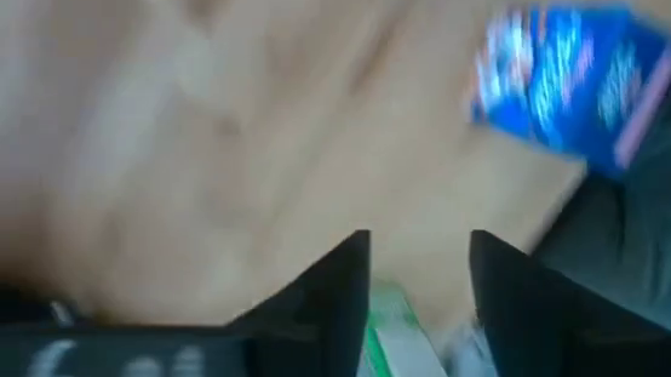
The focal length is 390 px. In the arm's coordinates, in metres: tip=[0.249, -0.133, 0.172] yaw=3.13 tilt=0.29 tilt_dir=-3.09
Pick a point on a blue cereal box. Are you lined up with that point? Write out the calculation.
Blue cereal box: pixel (577, 62)
Going straight down, the gripper lands at: (331, 128)
Error right in the image ≈ 0.107 m
Error up in the image ≈ 0.046 m
Image right, in the arm's axes = (cos(yaw), sin(yaw)) = (cos(3.13), sin(3.13)) = (-1.000, 0.012)
Image up, in the arm's axes = (-sin(yaw), cos(yaw)) = (-0.012, -1.000)
Move = error right · image right + error up · image up = 0.107 · (-1.000, 0.012) + 0.046 · (-0.012, -1.000) = (-0.108, -0.045) m
Target = tip + move = (0.249, -0.133) + (-0.108, -0.045) = (0.141, -0.178) m
Distance to move = √((-0.108)² + (-0.045)²) = 0.117 m
Lined up (within 0.02 m)? 0.117 ≥ 0.02, so no
